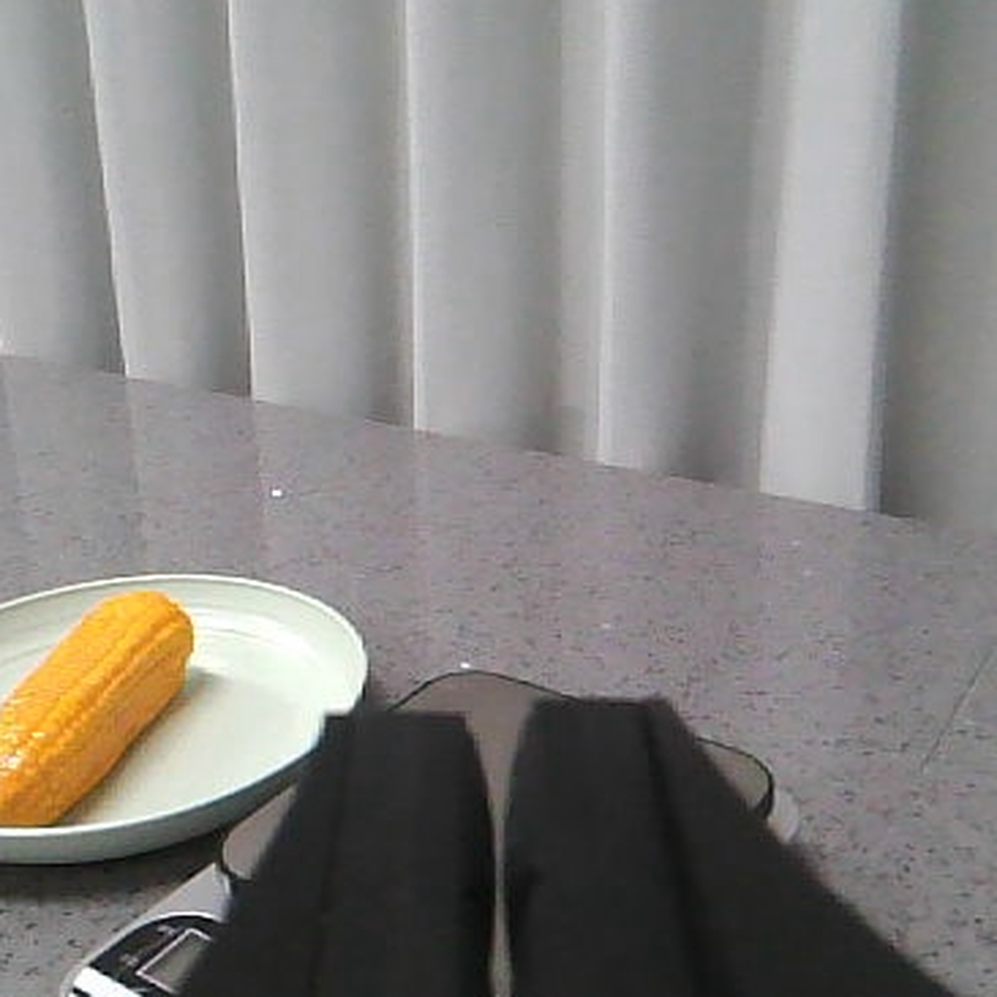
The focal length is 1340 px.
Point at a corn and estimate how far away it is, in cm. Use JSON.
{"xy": [72, 717], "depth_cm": 48.1}
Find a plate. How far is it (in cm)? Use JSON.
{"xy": [276, 663], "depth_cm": 57.2}
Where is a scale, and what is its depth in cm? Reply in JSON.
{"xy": [121, 987], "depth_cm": 37.9}
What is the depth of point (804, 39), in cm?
69.8
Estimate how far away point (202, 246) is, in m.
0.999
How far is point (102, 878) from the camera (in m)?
0.454
